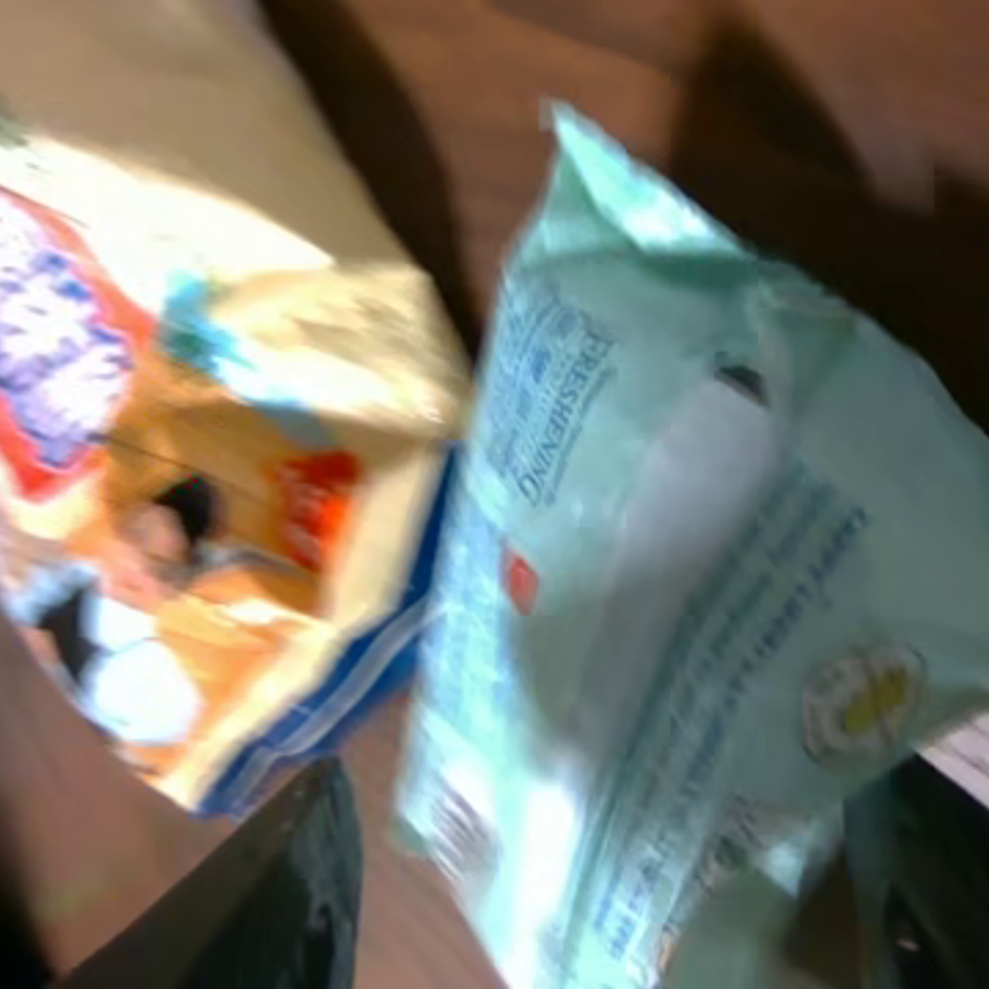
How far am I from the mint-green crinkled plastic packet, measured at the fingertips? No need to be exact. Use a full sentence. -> The distance separating the mint-green crinkled plastic packet from the fingertips is 3 cm.
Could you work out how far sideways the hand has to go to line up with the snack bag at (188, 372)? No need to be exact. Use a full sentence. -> The off-center distance of the snack bag at (188, 372) from the gripper centerline is 6 cm left.
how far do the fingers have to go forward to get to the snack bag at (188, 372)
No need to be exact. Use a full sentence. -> In the gripper's forward direction, the gap from the tips to the snack bag at (188, 372) measures 6 cm.
